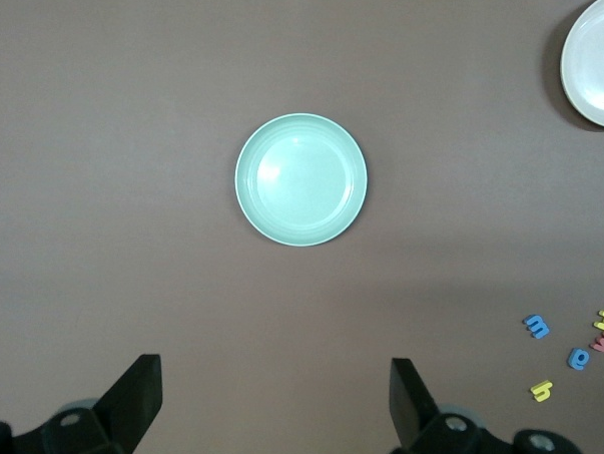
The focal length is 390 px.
Operator: Can you tell how far point (603, 242) is from the camera? No need to be exact. Tell me briefly.
Robot: About 24 inches.
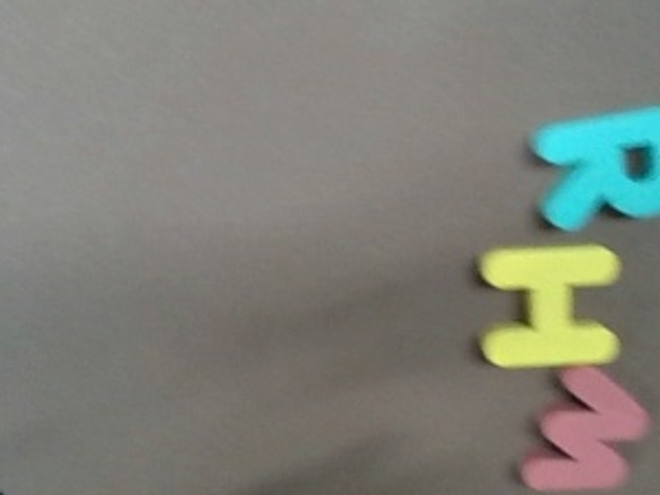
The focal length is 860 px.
Operator: Can you tell how far point (370, 289) is from the camera? No need to be exact. Tell me briefly.
Robot: About 9 inches.
